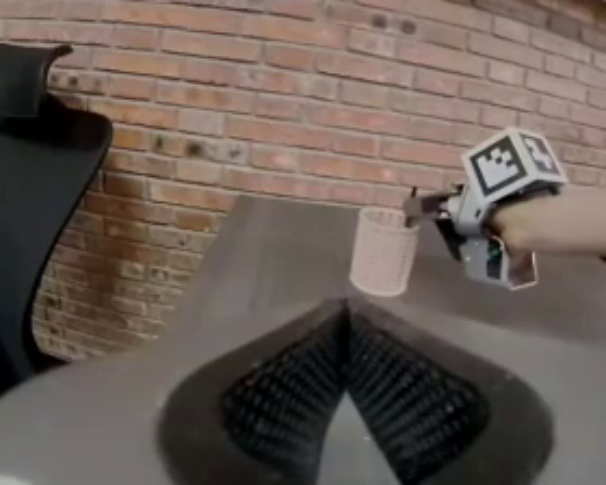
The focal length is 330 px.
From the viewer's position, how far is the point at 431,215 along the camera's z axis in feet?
1.253

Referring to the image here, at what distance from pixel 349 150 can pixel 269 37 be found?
31.9 cm

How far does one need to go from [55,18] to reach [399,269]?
954 millimetres

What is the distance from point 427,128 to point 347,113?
201 mm

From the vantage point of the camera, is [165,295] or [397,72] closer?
[397,72]

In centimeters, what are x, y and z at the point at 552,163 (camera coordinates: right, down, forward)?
(25.9, -6.7, 27.8)

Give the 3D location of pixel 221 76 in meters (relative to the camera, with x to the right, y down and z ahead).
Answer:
(-0.190, -0.360, 0.656)

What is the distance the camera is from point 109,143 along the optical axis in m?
0.563

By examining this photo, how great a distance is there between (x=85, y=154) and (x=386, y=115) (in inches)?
25.36

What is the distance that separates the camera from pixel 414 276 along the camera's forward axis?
509mm

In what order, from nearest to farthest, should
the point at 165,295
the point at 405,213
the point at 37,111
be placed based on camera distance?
the point at 405,213, the point at 37,111, the point at 165,295

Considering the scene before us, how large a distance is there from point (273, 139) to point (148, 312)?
1.968ft

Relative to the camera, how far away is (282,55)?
0.637m

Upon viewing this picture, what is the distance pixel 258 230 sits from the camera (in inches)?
23.55

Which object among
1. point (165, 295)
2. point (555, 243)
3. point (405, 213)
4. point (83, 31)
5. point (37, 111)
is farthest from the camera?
point (165, 295)

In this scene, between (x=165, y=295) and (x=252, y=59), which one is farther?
(x=165, y=295)

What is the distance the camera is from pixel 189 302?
1.289 ft

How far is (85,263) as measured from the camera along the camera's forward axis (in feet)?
2.776

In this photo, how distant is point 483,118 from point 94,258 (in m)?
1.088

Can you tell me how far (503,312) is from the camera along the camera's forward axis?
427 mm

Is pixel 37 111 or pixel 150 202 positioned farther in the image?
pixel 150 202

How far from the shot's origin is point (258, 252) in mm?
525

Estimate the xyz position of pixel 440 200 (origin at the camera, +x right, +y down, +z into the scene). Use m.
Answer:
(0.163, -0.045, 0.370)
